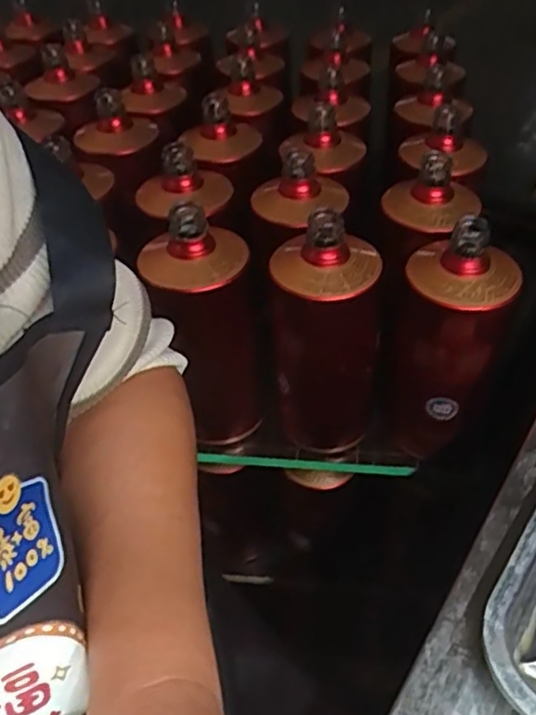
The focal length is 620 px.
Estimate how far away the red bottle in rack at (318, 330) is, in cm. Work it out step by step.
Edges: (325, 208), (325, 454)
True span ~ 20.1 cm
Span in the image = 454 - 208 = 246 px
Depth = focal length * true span / span in the image = 620 * 20.1 / 246 = 50.7 cm
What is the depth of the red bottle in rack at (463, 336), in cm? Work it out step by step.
Edges: (484, 217), (403, 449)
True span ~ 19.0 cm
Span in the image = sqrt((484 - 403)**2 + (449 - 217)**2) = 246 px
Depth = focal length * true span / span in the image = 620 * 19.0 / 246 = 47.9 cm
